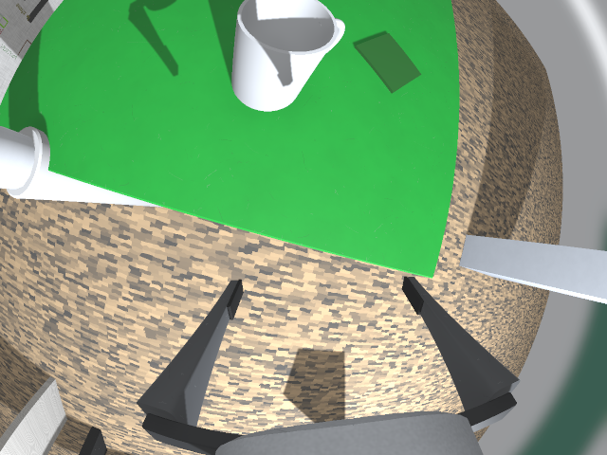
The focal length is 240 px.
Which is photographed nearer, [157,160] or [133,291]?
[157,160]

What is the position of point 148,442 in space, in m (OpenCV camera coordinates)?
(-0.930, 1.288, 0.811)

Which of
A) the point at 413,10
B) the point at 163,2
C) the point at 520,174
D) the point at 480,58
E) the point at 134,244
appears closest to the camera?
the point at 163,2

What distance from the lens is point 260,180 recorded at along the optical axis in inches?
9.75

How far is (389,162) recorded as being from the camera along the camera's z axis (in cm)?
29.4

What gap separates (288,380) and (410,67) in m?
1.285

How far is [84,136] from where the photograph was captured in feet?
0.594

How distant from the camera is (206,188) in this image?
231 millimetres

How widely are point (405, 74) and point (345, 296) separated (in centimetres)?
97.9

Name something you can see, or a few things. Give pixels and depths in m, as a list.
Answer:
- mug [273,67]: 0.157 m
- tile [389,62]: 0.282 m

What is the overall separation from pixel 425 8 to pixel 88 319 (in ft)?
5.231

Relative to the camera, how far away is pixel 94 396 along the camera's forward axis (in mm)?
721

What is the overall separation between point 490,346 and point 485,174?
1.646 m

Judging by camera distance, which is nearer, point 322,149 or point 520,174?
point 322,149

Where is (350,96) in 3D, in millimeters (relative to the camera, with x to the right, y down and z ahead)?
(60, -167, 272)

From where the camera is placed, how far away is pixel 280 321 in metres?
1.008

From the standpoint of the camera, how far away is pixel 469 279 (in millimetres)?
1398

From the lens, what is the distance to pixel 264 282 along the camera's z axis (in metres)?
0.978
